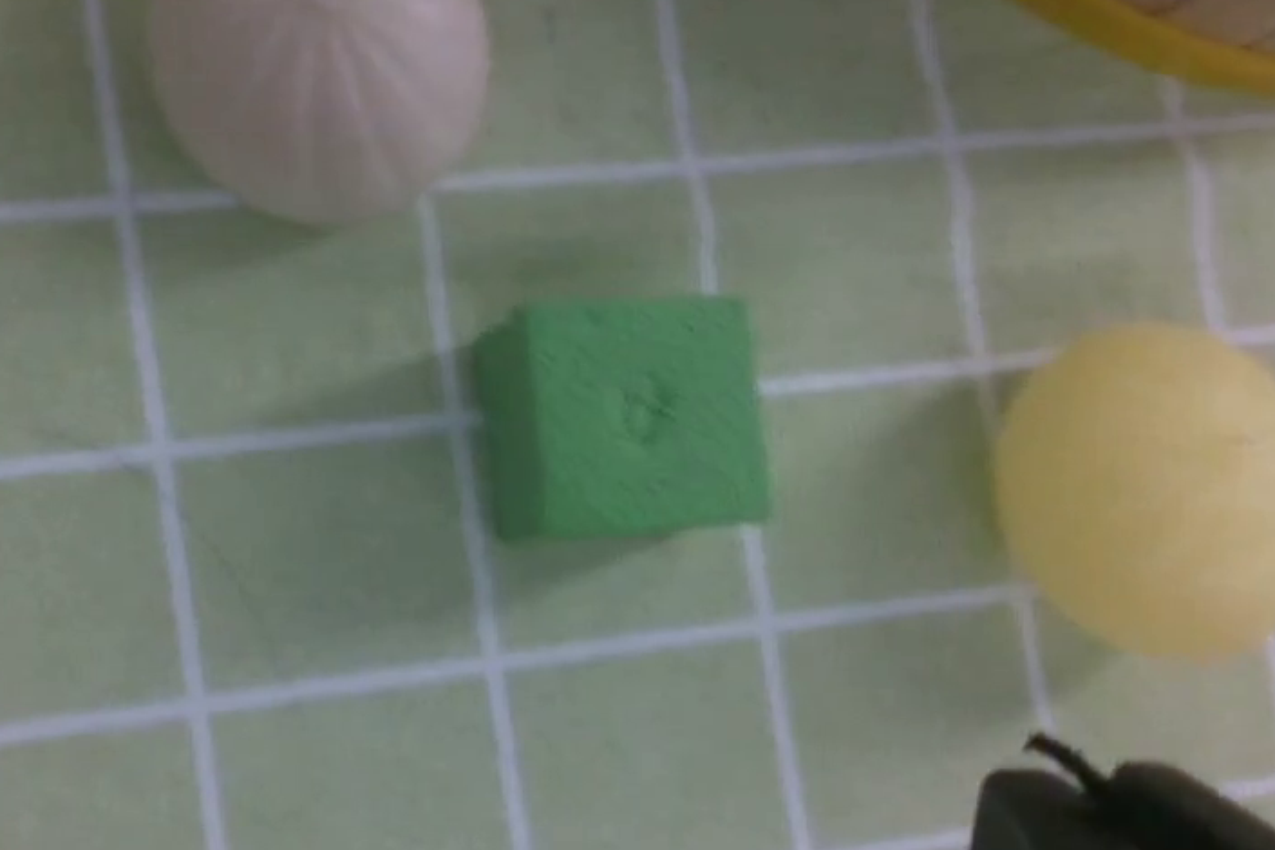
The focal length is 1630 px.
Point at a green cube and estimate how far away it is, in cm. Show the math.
Location: (619, 386)
Endpoints: (488, 432), (759, 399)
Size in pixels = √((759 - 488)² + (432 - 399)²) = 273 px
Physical size ≈ 4.2 cm
Depth = focal length × physical size / size in pixels = 1630 × 4.2 / 273 = 25.1 cm
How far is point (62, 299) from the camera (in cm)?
25.6
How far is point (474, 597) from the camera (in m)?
0.266
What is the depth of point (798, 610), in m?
0.277
